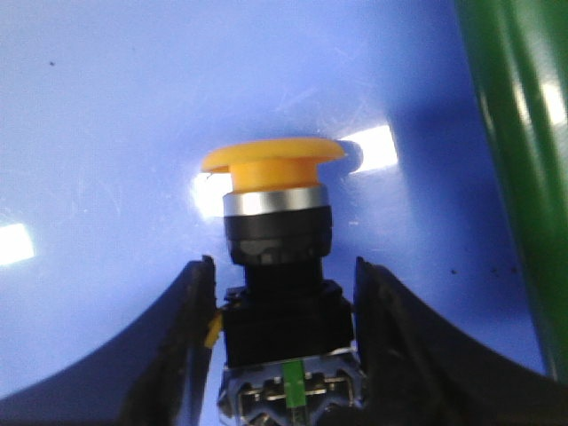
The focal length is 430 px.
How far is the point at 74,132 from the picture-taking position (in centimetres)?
16.7

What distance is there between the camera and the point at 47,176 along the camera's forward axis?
16.9 centimetres

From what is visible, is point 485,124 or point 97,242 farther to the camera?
point 97,242

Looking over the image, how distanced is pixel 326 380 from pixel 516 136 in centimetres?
7.2

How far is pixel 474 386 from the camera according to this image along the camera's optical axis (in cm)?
6.4

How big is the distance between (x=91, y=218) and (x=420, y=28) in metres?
0.138

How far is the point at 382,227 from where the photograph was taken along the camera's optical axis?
0.153 meters

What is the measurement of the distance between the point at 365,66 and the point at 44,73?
12.0 centimetres

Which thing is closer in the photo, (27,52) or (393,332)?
(393,332)

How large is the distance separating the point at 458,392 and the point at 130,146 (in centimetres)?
13.9

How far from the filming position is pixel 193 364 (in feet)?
0.319

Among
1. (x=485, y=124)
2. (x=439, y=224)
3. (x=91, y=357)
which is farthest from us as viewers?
(x=439, y=224)

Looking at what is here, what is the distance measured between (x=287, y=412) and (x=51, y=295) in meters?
0.110

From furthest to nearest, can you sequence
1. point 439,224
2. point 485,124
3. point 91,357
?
1. point 439,224
2. point 485,124
3. point 91,357

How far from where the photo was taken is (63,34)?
0.539 ft

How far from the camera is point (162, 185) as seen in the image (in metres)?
0.164

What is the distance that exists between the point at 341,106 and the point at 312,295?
71 mm

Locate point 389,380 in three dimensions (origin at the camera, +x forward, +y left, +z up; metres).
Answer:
(0.094, -0.022, -0.040)

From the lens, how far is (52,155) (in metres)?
0.168

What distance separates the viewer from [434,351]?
7.6 centimetres

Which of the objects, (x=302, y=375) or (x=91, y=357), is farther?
(x=302, y=375)

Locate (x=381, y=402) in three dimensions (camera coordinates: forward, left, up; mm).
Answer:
(100, -22, -48)

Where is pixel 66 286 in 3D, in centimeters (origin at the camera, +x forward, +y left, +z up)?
(16.9, 8.4, -3.6)
